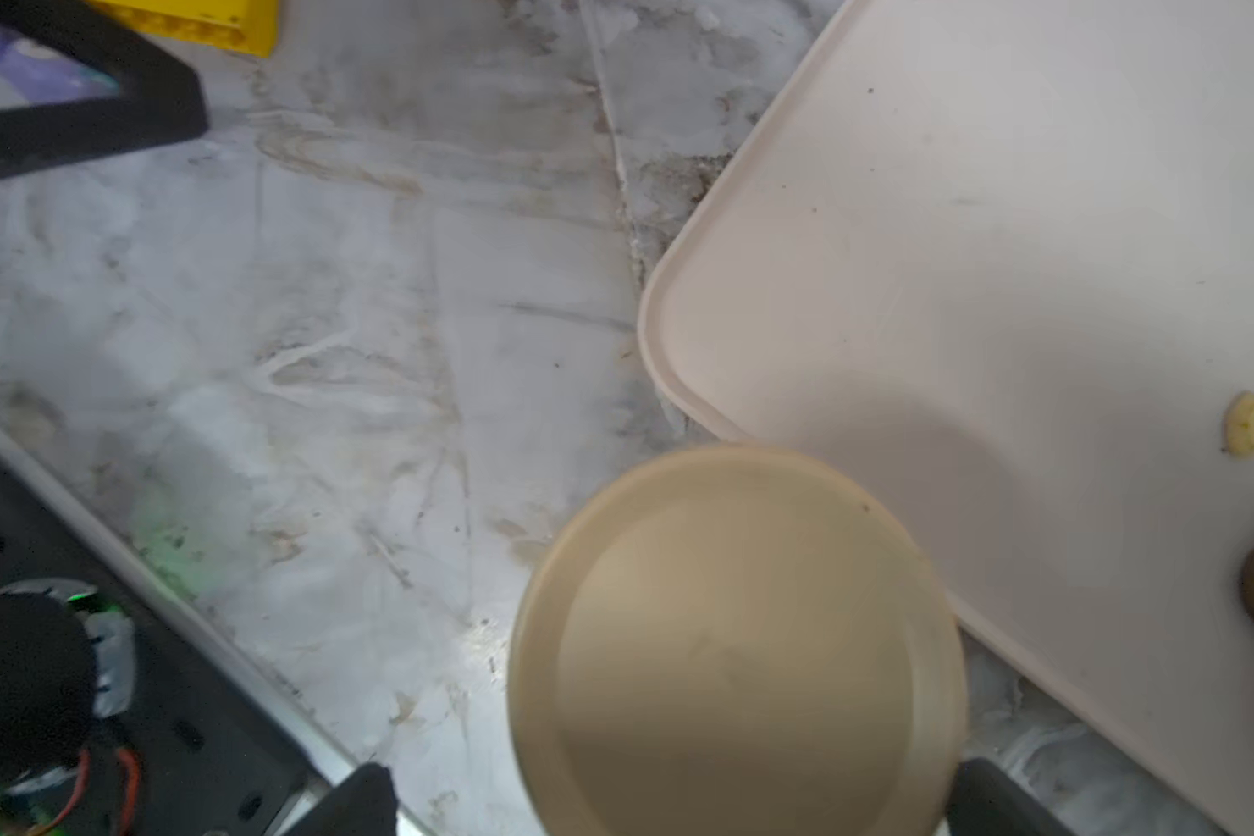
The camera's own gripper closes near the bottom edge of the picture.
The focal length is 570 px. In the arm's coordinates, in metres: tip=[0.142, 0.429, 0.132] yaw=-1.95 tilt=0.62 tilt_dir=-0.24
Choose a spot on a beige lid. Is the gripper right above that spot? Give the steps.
Beige lid: at (735, 677)
Spot straight below the gripper: (681, 784)
Gap right in the image ≈ 0.009 m
Gap up in the image ≈ 0.017 m
Image right, in the arm's axes = (cos(yaw), sin(yaw)) = (cos(-1.95), sin(-1.95)) = (-0.370, -0.929)
Image up, in the arm's axes = (-sin(yaw), cos(yaw)) = (0.929, -0.370)
Move = gap right × image right + gap up × image up = 0.009 × (-0.370, -0.929) + 0.017 × (0.929, -0.370) = (0.012, -0.015) m
Goal = tip + move = (0.142, 0.429) + (0.012, -0.015) = (0.154, 0.414) m
Length of the move = √(0.012² + (-0.015)²) = 0.019 m
Lined up (within 0.02 m)? 0.019 < 0.02, so yes
